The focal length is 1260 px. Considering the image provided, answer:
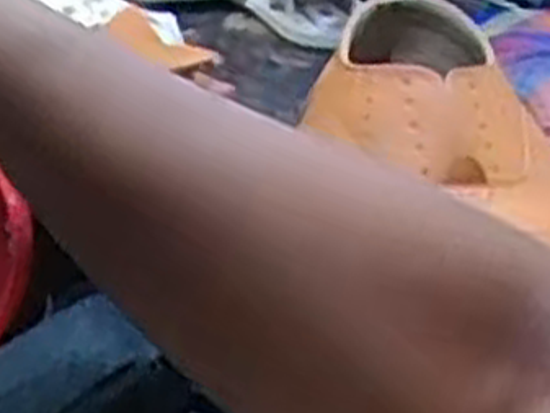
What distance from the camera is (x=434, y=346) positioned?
30.8 centimetres

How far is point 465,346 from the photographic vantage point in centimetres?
30.9

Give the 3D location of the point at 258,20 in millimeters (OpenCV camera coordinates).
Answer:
(-14, -149, 1013)

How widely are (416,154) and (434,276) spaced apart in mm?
392

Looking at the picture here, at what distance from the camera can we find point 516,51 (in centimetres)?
87.8

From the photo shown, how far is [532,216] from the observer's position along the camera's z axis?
0.700 metres

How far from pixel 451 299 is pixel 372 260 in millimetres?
21

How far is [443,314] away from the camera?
0.311m

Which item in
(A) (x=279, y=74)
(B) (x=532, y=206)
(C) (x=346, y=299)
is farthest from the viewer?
(A) (x=279, y=74)

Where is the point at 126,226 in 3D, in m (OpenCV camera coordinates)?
(-0.040, 0.005, 0.338)

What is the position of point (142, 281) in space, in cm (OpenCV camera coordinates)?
(-3.6, 2.0, 33.9)

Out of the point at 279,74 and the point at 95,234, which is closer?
the point at 95,234

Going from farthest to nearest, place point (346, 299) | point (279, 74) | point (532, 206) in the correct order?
point (279, 74)
point (532, 206)
point (346, 299)

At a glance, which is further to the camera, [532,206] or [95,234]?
[532,206]

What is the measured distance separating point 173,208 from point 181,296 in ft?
0.077

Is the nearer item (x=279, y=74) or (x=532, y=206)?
(x=532, y=206)

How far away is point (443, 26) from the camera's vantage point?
2.592 feet

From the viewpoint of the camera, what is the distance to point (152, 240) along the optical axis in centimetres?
33.6

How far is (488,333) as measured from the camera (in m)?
0.310

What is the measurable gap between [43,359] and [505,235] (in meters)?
0.168

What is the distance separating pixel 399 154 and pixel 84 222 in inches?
14.93

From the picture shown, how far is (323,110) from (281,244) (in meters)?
0.404

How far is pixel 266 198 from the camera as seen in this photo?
32.9 cm
